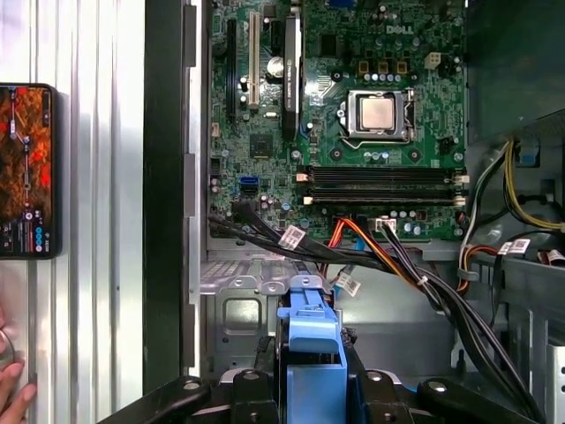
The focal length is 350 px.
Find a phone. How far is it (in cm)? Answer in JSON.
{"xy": [26, 169], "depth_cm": 32.5}
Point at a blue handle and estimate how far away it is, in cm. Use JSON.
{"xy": [309, 349], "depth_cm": 12.3}
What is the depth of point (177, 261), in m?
0.17
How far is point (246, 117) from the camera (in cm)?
32.4
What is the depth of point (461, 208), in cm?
33.6
